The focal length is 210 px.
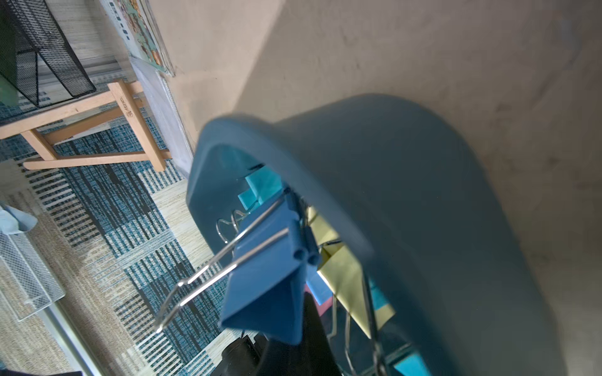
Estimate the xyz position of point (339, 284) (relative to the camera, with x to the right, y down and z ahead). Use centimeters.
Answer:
(2.6, 5.7, 13.1)

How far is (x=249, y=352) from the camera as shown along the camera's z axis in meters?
0.403

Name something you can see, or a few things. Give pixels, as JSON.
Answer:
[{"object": "blue binder clip", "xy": [270, 283]}]

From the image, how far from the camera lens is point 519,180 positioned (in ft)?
0.213

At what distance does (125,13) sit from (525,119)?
0.433 meters

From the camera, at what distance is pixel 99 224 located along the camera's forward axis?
587mm

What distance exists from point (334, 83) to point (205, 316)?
795 mm

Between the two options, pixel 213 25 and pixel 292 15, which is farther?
pixel 213 25

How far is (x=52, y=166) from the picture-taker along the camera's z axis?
452 millimetres

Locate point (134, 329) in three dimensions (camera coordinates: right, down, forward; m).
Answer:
(-0.460, 0.377, 0.595)

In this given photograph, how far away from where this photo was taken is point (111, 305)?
1.897 ft

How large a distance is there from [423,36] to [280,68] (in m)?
0.075

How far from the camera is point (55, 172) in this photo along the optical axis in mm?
557

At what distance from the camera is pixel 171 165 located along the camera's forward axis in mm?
691

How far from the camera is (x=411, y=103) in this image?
7.8 cm

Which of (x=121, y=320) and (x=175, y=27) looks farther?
(x=121, y=320)

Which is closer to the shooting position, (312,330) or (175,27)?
(312,330)

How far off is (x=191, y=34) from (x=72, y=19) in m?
0.563
